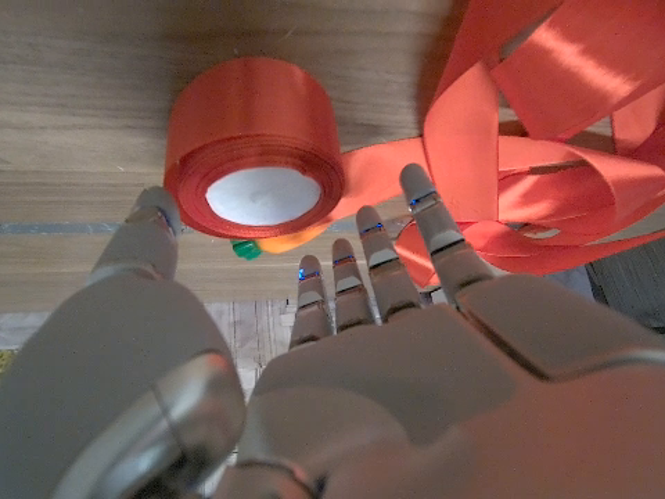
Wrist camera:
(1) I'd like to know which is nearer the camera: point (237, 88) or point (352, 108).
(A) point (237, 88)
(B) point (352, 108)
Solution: (A)
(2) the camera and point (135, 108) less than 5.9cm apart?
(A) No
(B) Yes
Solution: (A)
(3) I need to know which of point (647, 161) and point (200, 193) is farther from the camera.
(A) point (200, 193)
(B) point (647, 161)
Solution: (B)
